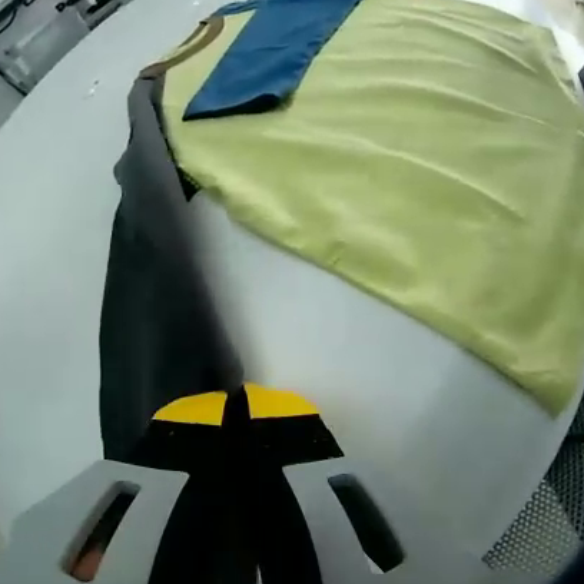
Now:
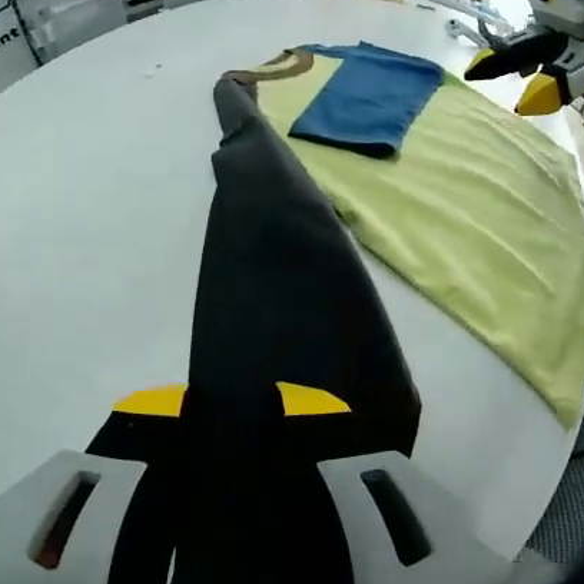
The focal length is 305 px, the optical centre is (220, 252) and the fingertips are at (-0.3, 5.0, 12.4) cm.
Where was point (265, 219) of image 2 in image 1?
[133, 222]
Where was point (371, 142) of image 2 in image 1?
[255, 97]
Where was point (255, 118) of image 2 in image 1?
[137, 119]
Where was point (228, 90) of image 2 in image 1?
[132, 93]
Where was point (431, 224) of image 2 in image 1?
[327, 168]
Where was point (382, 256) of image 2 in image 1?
[252, 226]
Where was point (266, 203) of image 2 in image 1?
[132, 206]
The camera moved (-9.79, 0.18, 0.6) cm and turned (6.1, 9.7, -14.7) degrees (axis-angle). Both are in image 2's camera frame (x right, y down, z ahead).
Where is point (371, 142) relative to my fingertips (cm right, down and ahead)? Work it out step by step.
In image 1: (255, 97)
Lens distortion: too large to triangulate
Depth: about 19.4 cm
Right of the camera: about 11.1 cm
Down from the camera: about -8.1 cm
Offset = (right, down, depth) - fingertips = (11.1, -8.1, 19.4) - (-0.3, 5.0, 12.4) = (11.4, -13.1, 7.0) cm
Between the fingers? no
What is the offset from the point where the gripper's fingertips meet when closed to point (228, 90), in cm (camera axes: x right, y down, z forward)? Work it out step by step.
In image 1: (132, 93)
Lens distortion: large, but it has little effect on this depth
Corrected for the turn = (132, 93) rotated by (-6.1, -9.7, 14.7) degrees = (120, 102)
Shift in x = 120 - 228 = -108 px
Pixels from centre = 120 - 220 = -100 px
Depth = (focal length * move right - pixels from centre * move ahead) / shift = (305 * (-9.79) - (-100) * 0.6) / (-108) = (-2985.95 - (-60)) / (-108) = -2925.95 / (-108) = 27.1 cm
Right of the camera: about 0.7 cm
Down from the camera: about -16.0 cm
Offset = (right, down, depth) - fingertips = (0.7, -16.0, 27.1) - (-0.3, 5.0, 12.4) = (1.0, -21.0, 14.7) cm
Between the fingers? no
